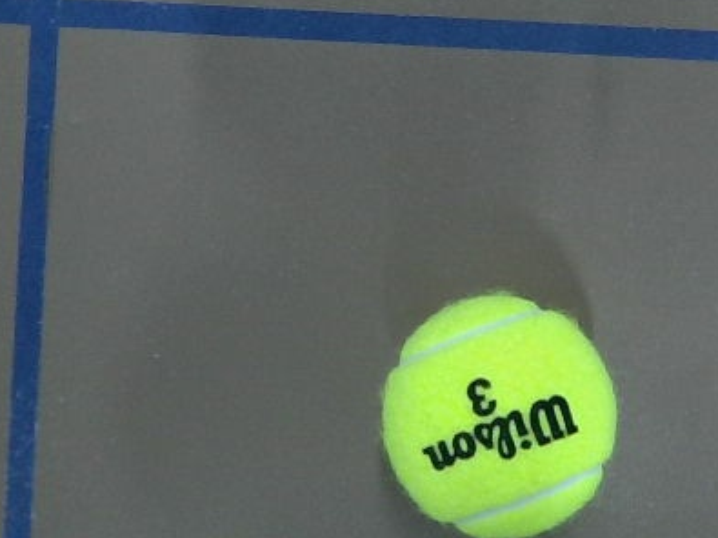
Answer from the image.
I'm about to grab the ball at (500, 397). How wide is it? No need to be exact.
~6 centimetres
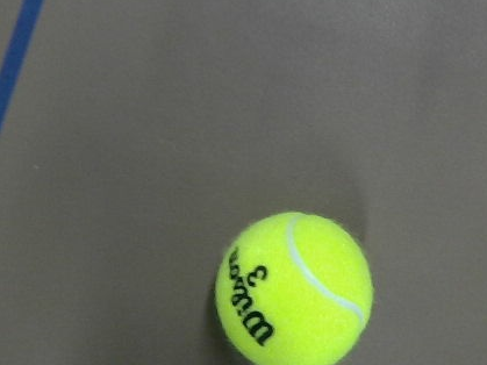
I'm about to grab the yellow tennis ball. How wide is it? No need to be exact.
~6 centimetres
